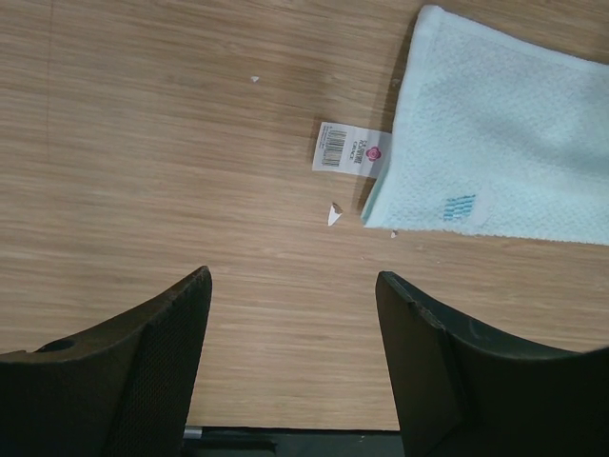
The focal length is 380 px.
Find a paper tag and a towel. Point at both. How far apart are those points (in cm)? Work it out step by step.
Paper tag: pixel (347, 149), depth ≈ 23.3 cm
Towel: pixel (504, 133), depth ≈ 23.5 cm
Offset in the image plane ≈ 10.1 cm
Depth offset = 23.5 - 23.3 = 0.2 cm
Straight-line distance = √(offset in the image plane² + depth offset²) = √(10.1² + 0.2²) = 10.1 cm
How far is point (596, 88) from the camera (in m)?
0.23
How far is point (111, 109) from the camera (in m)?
0.21
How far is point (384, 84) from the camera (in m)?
0.22
